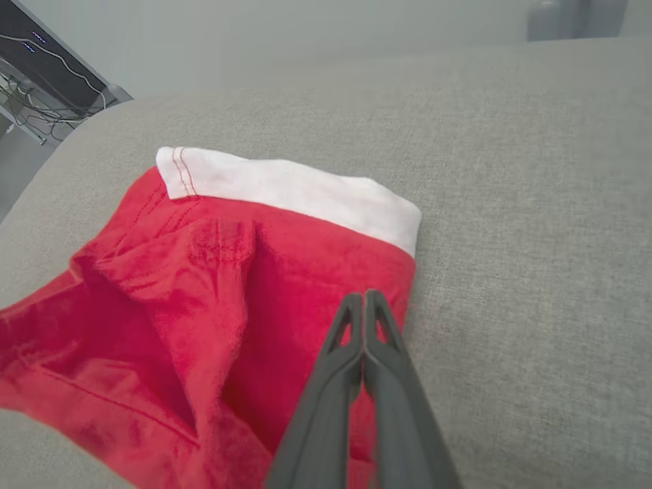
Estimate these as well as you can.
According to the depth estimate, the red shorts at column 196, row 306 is 0.139 metres from the camera.
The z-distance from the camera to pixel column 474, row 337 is 0.132 metres.
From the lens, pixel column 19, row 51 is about 1.209 metres away.
